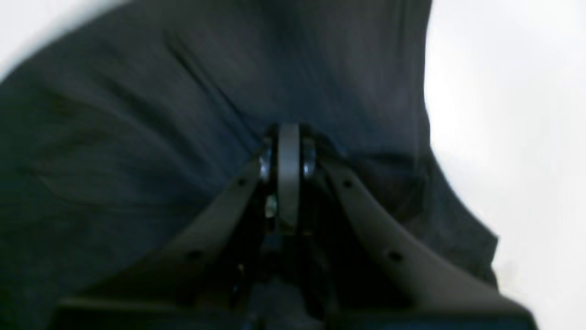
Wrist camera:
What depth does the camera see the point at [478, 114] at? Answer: 13.3 cm
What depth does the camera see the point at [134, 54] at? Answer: 14.7 cm
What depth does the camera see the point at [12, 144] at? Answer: 16.1 cm
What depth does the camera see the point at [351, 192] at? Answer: 8.0 cm
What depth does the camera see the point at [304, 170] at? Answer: 9.7 cm
